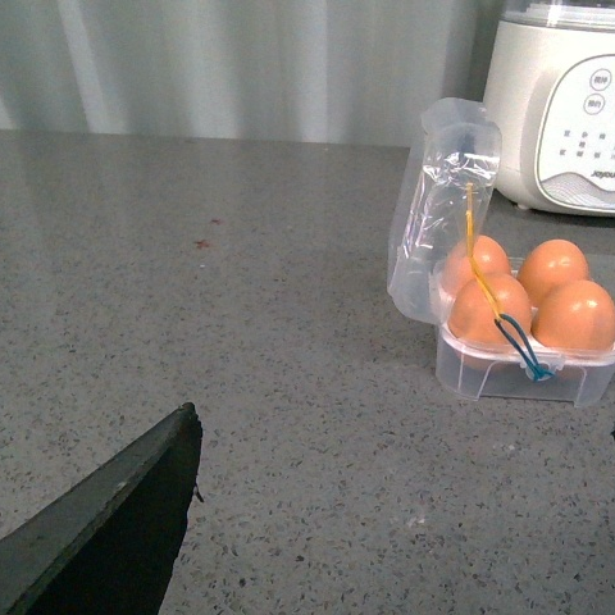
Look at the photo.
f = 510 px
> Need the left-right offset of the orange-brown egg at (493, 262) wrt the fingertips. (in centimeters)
Right 6.3 centimetres.
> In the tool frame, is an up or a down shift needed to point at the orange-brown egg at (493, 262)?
Down.
